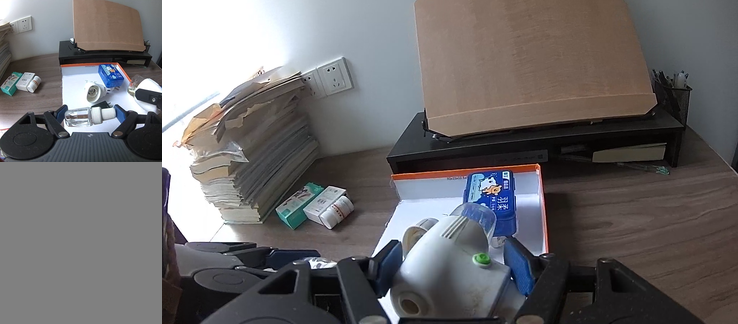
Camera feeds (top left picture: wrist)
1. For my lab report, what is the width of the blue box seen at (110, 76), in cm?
6.5cm.
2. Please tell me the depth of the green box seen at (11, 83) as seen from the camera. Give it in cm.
26.1cm.
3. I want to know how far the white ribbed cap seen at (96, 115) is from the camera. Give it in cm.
11.5cm.
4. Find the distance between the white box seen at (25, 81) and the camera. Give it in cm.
28.4cm.
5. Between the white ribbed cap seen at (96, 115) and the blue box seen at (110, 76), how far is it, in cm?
18.7cm.
